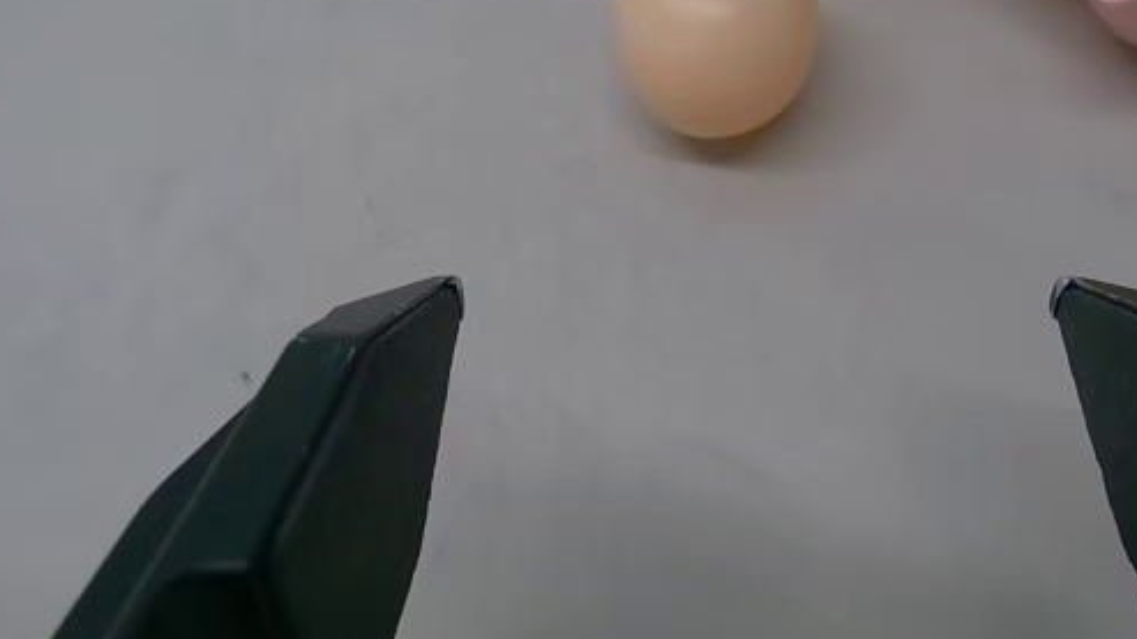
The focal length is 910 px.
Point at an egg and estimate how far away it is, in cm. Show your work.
Location: (718, 14)
Opposite edges: (616, 19), (817, 19)
Size in pixels = 817 - 616 = 201 px
True size ≈ 3.6 cm
Depth = focal length × true size / size in pixels = 910 × 3.6 / 201 = 16.3 cm
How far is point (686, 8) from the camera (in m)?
0.156
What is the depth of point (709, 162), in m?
0.172
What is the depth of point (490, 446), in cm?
13.8
